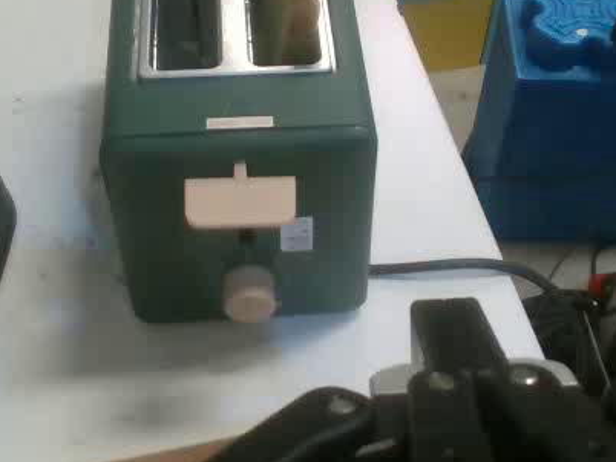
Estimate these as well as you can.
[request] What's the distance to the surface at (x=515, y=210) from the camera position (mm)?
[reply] approximately 1202 millimeters
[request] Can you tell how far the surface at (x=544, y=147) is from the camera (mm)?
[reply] approximately 1105 millimeters
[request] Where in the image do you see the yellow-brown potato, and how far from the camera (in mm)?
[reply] yellow-brown potato not visible
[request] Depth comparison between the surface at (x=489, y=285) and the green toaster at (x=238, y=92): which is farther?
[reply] the surface at (x=489, y=285)
